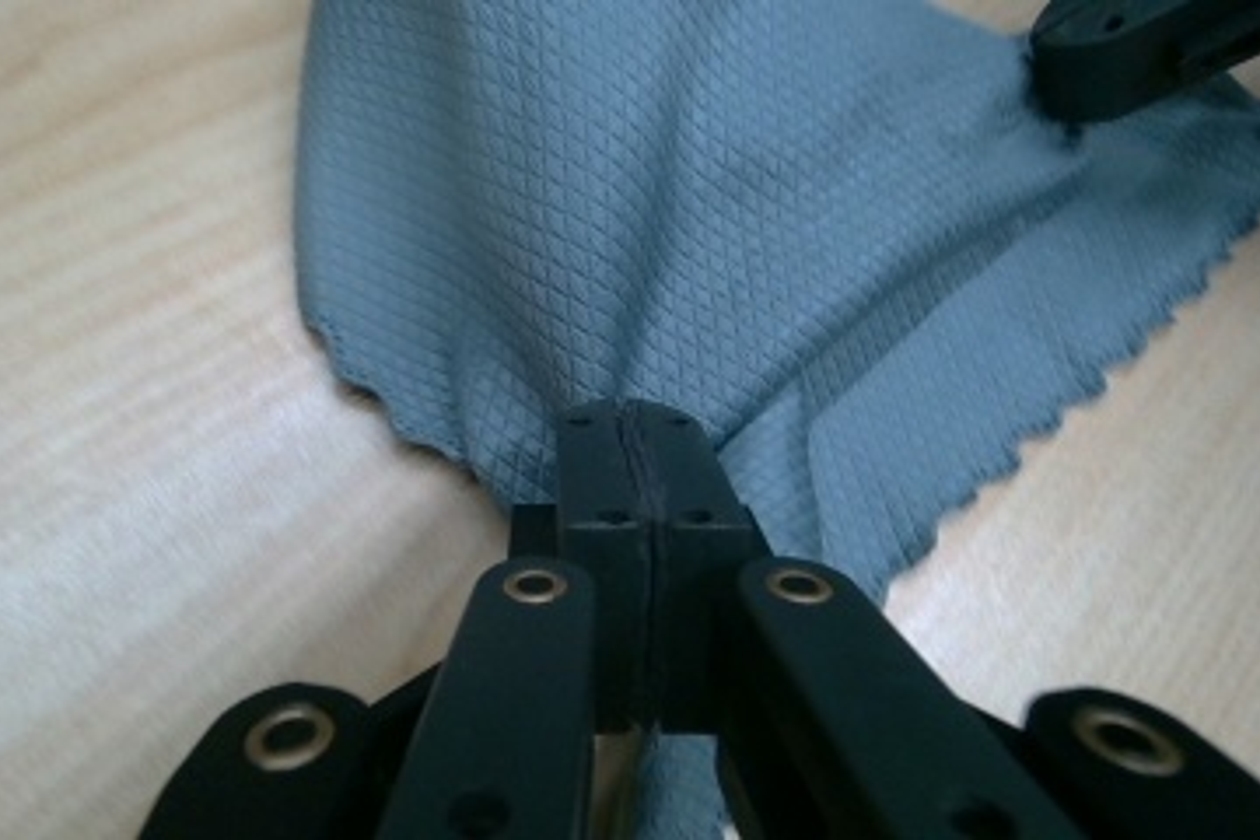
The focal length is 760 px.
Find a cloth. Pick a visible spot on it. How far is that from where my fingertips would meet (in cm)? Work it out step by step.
Where the fingertips would meet: at (615, 464), depth ≈ 11.2 cm
Cloth: at (740, 211), depth ≈ 11.2 cm
Ahead = object depth - fingertip depth = 11.2 - 11.2 = 0.0 cm
Right of the fingertips ≈ 1.8 cm
Down from the fingertips ≈ -3.7 cm
Total distance = √(ahead² + right² + down²) = √(0.0² + 1.8² + (-3.7)²) = 4.1 cm
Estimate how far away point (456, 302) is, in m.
0.108
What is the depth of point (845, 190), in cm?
12.0
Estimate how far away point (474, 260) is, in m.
0.106
